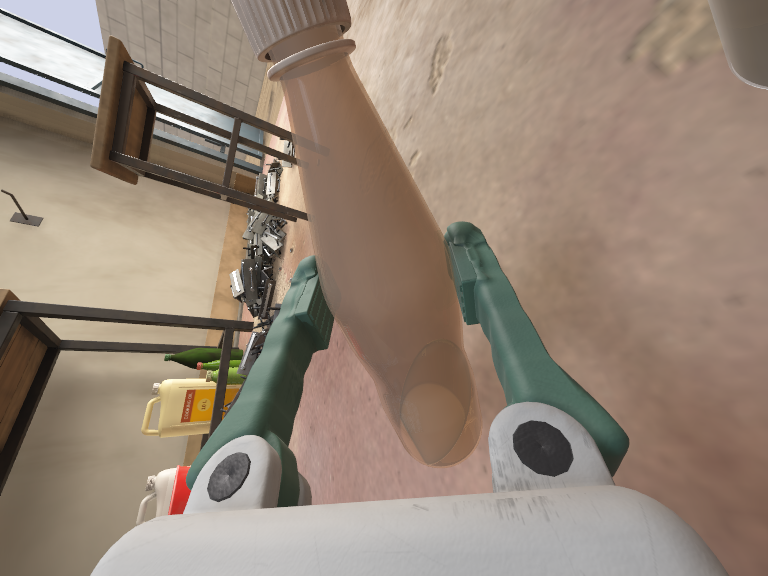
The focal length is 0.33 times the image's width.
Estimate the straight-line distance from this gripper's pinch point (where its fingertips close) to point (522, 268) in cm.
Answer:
13.3

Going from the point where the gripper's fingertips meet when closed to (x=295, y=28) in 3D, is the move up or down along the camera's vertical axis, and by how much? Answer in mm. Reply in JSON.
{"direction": "up", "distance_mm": 53}

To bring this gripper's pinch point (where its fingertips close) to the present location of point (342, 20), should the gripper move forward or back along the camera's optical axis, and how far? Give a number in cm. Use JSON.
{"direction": "back", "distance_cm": 6.3}

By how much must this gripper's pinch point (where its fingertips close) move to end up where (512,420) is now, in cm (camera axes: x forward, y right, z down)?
(-8.1, 2.3, 3.6)

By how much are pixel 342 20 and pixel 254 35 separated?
0.023 m

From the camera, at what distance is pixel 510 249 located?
0.228 metres

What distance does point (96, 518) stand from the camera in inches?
45.33

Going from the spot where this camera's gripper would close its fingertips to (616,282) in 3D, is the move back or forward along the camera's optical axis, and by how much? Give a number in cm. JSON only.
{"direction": "forward", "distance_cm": 3.0}

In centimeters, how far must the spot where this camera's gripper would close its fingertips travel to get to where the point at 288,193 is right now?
110.1

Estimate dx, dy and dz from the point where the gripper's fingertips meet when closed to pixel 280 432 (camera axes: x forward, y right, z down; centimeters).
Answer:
(-5.5, -3.2, 5.2)

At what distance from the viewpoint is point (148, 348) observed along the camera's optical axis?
1.393 metres

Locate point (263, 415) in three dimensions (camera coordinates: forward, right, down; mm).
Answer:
(76, -33, 35)

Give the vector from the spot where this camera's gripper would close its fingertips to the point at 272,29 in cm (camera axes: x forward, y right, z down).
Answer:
(-6.7, -3.0, -5.4)

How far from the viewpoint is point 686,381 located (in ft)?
0.445

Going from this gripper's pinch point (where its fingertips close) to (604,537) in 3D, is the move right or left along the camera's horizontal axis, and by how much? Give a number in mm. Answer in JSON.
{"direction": "right", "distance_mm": 22}

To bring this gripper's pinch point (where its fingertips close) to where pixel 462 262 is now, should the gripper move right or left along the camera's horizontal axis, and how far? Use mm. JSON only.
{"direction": "right", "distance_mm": 27}

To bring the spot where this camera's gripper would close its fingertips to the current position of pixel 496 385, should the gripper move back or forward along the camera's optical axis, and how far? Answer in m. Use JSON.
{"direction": "forward", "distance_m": 0.084}

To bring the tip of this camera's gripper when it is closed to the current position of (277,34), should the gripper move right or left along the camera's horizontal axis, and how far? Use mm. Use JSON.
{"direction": "left", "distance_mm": 29}
